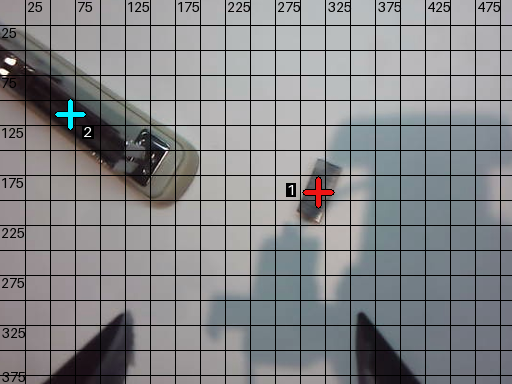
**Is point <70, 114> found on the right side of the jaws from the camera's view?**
no

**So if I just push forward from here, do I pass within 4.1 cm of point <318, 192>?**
no

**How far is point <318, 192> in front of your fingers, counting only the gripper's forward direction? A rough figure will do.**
11 cm

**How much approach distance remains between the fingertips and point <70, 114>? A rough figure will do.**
14 cm

